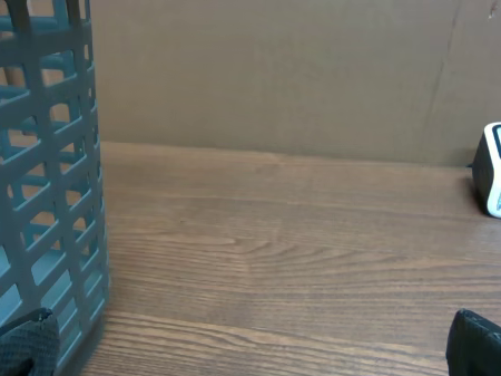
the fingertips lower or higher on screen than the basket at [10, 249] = lower
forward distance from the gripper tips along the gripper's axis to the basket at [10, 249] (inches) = 2
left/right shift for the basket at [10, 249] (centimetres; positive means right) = -10
